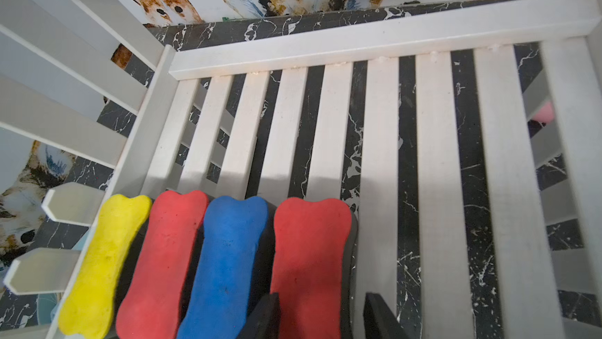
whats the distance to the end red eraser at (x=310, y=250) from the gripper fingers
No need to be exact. 2 centimetres
